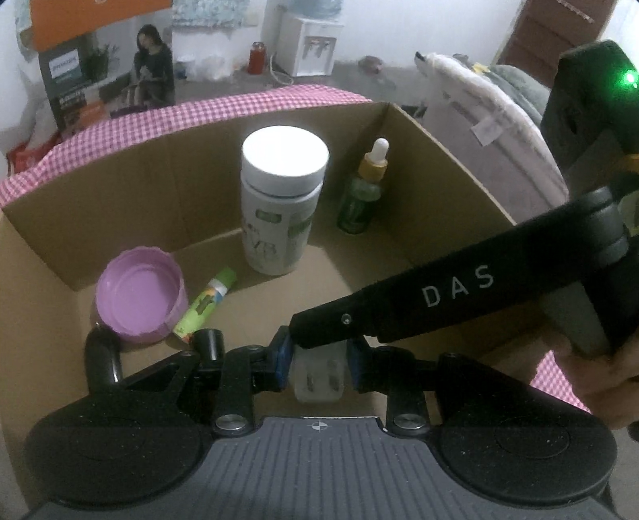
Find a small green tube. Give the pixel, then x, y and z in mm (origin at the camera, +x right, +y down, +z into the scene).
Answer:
(205, 305), at (-79, 31, 198)

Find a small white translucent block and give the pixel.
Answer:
(320, 373)

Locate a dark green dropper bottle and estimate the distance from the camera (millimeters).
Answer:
[362, 192], 237 millimeters

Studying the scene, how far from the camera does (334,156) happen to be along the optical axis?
24.3 cm

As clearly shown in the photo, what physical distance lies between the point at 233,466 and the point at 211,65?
5.409ft

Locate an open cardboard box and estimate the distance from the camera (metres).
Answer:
(119, 200), 0.162 metres

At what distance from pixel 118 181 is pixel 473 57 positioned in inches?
112.92

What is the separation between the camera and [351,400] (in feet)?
0.644

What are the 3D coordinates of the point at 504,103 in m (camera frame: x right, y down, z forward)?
(0.357, -0.303, 0.444)

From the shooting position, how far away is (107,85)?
0.631 metres

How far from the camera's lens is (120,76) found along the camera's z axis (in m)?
0.640

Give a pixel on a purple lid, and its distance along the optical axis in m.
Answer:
[139, 295], 0.198 m

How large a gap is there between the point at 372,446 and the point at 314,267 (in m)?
0.200

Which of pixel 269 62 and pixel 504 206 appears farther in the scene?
pixel 269 62

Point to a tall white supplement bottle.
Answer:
[282, 200]

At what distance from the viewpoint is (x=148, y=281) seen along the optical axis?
205 millimetres

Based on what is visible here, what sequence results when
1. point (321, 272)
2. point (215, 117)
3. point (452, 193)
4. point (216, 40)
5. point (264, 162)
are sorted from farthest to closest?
1. point (216, 40)
2. point (215, 117)
3. point (321, 272)
4. point (452, 193)
5. point (264, 162)

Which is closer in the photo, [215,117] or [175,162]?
[175,162]

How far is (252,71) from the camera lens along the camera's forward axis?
1.321 meters

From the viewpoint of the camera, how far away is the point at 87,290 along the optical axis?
193 millimetres

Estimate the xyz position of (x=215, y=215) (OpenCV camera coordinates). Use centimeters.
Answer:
(-8.2, -3.5, 22.6)

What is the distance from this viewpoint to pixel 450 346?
22.5 cm

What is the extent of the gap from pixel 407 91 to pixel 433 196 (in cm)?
175.6
